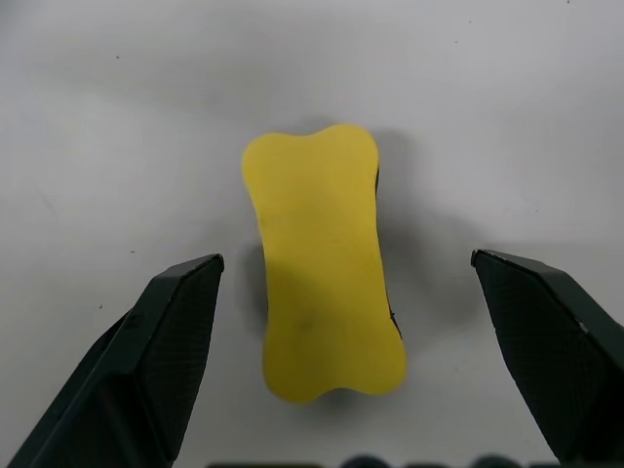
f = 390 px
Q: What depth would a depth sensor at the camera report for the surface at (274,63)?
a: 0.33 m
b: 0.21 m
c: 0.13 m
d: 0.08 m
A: c
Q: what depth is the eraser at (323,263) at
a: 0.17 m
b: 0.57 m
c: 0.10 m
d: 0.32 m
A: c
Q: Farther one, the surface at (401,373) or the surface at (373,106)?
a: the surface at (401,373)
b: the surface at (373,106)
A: b
